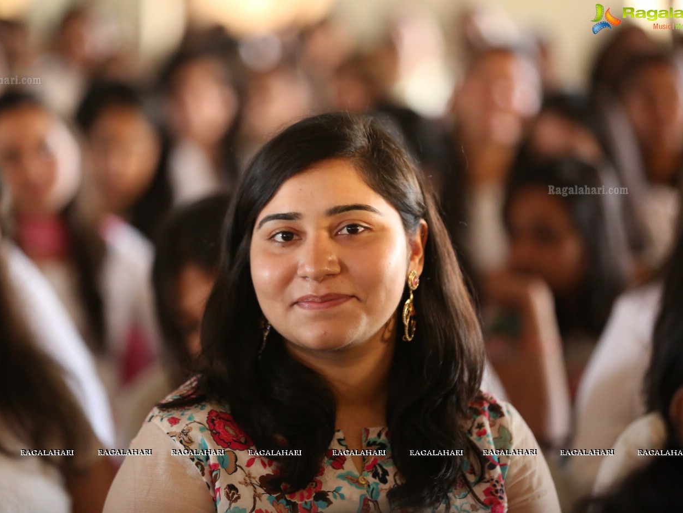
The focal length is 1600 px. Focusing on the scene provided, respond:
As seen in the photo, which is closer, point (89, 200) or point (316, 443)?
point (316, 443)

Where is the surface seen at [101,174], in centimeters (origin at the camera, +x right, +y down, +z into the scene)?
(-90, -31, 599)

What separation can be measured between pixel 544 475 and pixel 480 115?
3.74 metres

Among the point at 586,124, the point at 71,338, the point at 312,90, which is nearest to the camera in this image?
the point at 71,338

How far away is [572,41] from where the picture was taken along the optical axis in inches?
457

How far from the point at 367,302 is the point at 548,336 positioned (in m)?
1.94

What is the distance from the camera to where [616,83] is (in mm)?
6920

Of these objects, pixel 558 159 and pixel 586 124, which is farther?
pixel 586 124

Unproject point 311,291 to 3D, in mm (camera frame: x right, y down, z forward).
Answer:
(-44, 51, 2336)

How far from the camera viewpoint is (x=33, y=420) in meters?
3.00

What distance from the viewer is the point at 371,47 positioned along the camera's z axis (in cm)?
1190

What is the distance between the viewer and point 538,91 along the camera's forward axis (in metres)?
7.90

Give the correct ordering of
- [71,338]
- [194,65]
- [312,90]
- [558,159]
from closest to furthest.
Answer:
1. [71,338]
2. [558,159]
3. [194,65]
4. [312,90]

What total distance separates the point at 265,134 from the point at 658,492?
1216 millimetres

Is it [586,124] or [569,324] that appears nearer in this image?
[569,324]

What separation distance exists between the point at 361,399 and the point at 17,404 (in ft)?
2.46

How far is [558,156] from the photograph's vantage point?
5.22 metres

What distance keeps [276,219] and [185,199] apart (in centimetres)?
385

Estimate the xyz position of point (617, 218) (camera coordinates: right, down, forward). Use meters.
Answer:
(0.83, -0.12, 4.80)

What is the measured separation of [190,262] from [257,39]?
754 centimetres

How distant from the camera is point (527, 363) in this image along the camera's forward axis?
4.10 meters

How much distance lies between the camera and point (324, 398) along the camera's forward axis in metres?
2.47

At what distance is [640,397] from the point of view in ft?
10.8
